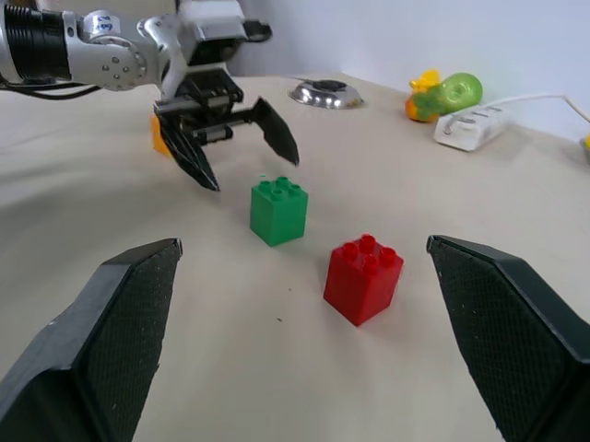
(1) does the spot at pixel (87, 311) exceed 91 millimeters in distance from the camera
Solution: No.
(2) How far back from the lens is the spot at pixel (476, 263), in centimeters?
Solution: 7.9 centimeters.
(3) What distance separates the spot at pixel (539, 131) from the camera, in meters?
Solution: 0.618 meters.
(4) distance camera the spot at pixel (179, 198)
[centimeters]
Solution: 32.3 centimeters.
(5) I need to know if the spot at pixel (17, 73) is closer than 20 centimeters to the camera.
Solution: No.
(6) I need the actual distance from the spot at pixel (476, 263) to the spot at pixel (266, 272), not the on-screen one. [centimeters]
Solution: 18.4 centimeters.
